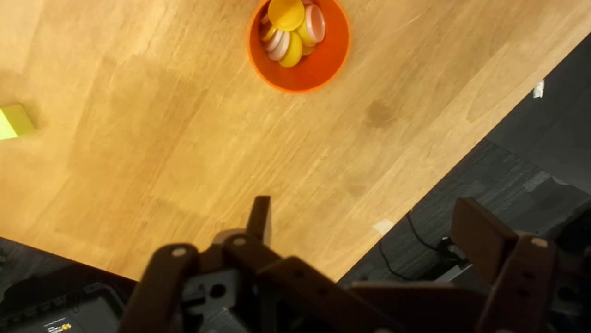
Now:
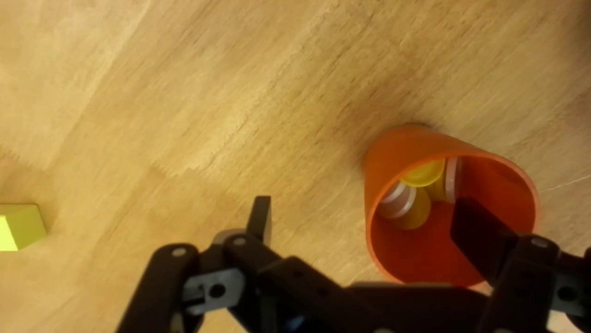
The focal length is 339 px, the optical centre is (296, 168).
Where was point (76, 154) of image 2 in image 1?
[42, 55]
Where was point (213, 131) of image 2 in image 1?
[144, 20]
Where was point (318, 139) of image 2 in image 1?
[223, 15]
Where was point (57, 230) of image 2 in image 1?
[43, 123]
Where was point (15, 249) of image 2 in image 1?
[15, 135]
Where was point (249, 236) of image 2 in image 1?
on the gripper
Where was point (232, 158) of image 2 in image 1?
[163, 41]
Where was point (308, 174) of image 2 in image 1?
[223, 45]
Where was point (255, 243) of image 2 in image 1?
on the gripper
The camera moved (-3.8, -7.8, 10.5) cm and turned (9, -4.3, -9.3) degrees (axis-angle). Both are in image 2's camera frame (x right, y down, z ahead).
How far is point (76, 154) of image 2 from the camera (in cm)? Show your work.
Match in image 1: (42, 55)
Lens distortion: small
With the camera's turn undone = (42, 55) rotated by (-9, 4.3, 9.3) degrees = (105, 82)
Parallax in y = 82 − 154 = -72 px
Pixels from centre = 82 − 168 = -86 px
Depth = (focal length × move down − pixels from centre × move ahead) / parallax = (339 × (-7.8) − (-86) × 10.5) / (-72) = (-2644.2 − (-903)) / (-72) = -1741.2 / (-72) = 24.2 cm
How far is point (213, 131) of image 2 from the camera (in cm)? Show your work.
Match in image 1: (144, 20)
Lens distortion: small
With the camera's turn undone = (144, 20) rotated by (-9, 4.3, 9.3) degrees = (201, 64)
Parallax in y = 64 − 131 = -67 px
Pixels from centre = 64 − 168 = -104 px
Depth = (focal length × move down − pixels from centre × move ahead) / parallax = (339 × (-7.8) − (-104) × 10.5) / (-67) = (-2644.2 − (-1092)) / (-67) = -1552.2 / (-67) = 23.2 cm
